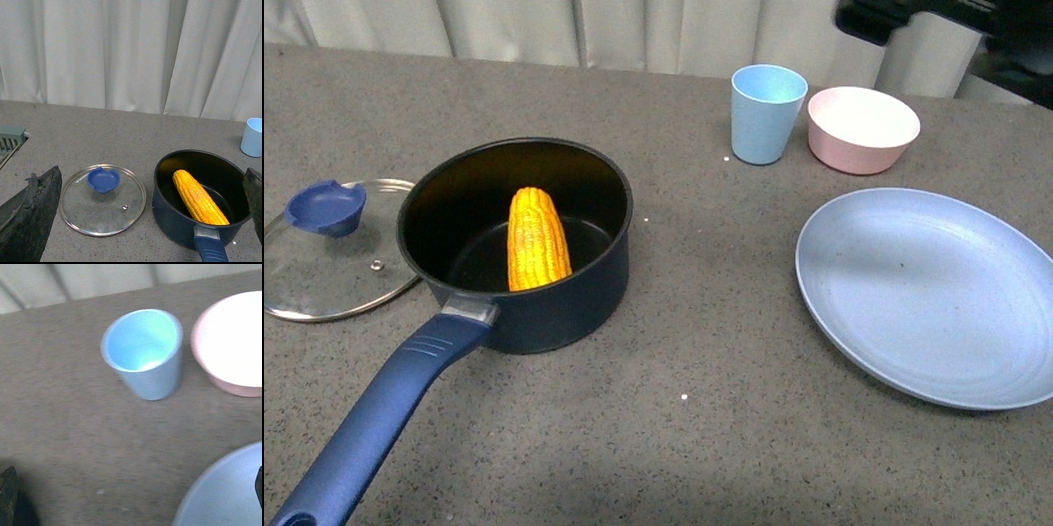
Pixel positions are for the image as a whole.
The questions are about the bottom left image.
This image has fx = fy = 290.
The point at x=27, y=348 appears at a camera distance of 17.3 in.
The straight-line distance between the point at x=74, y=451 and the point at x=27, y=348 is 7.7 in.
Ranking the point at x=127, y=308 and the point at x=75, y=431 by depth, the farther comes out as the point at x=127, y=308.
